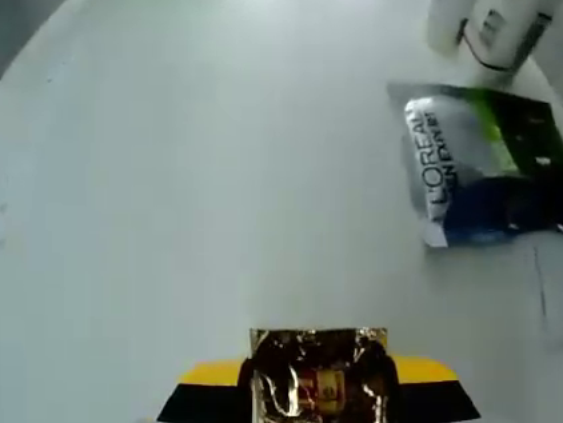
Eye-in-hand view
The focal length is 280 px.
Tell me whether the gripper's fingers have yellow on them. Yes, the gripper's fingers are yellow and black.
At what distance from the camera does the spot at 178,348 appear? 131 millimeters
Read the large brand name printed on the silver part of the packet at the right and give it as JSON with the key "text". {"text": "L'OREAL"}
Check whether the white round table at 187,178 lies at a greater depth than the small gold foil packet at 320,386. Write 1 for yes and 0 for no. 1
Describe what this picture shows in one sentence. A yellow and black gripper is at a shiny gold packet on a white surface with a rounded edge, with a silver, green and blue packet and white containers off to the right.
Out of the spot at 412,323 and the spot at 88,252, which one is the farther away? the spot at 88,252
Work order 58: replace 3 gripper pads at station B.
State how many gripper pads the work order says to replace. The work order says to replace 3 gripper pads.
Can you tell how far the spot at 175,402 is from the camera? 68 millimeters
